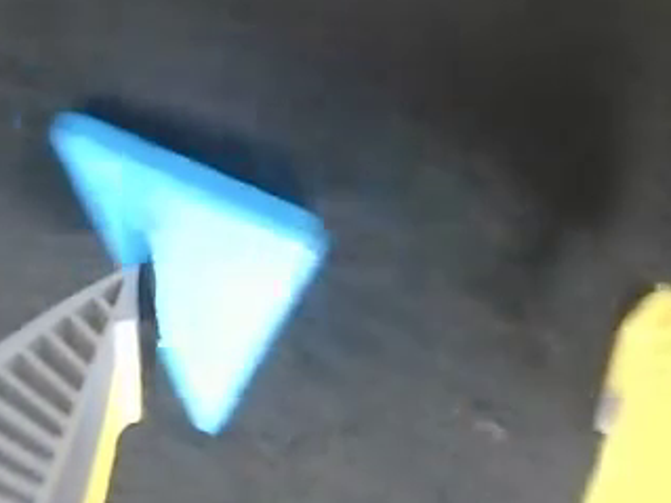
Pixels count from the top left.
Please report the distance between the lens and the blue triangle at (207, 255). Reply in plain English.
The blue triangle at (207, 255) is at a depth of 0.120 meters.
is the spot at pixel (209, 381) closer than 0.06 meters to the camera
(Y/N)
N.
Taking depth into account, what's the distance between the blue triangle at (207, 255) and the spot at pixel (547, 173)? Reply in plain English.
The Euclidean distance from the blue triangle at (207, 255) to the spot at pixel (547, 173) measures 0.043 meters.
